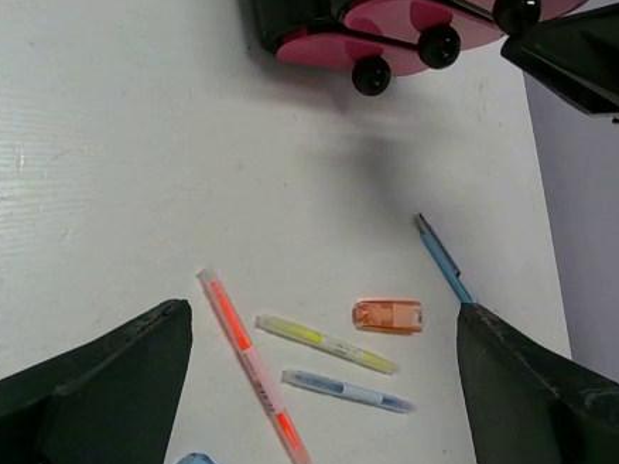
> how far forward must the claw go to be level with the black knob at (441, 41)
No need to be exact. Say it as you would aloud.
two hundred seventy-two millimetres
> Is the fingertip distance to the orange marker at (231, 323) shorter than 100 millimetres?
no
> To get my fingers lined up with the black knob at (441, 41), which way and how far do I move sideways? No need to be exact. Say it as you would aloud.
right seventy-two millimetres
